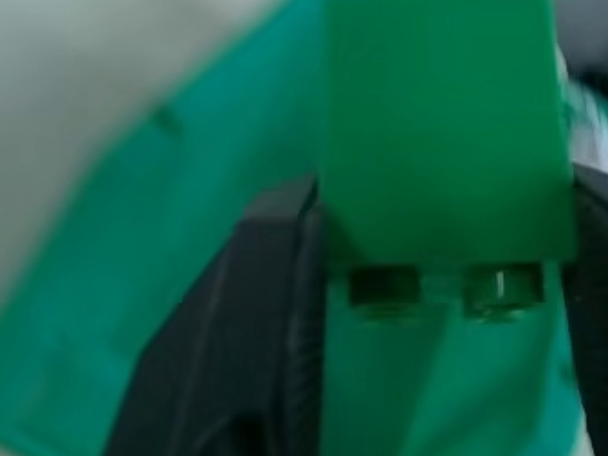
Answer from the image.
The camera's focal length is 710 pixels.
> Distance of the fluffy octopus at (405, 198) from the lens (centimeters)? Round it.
I can't find the fluffy octopus in this picture.
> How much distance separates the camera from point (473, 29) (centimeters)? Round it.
9 cm from the camera.
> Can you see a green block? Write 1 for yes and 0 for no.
1
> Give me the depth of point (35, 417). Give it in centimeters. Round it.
16 cm or so.
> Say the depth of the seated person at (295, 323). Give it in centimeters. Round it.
No seated person in view, so I can't say.
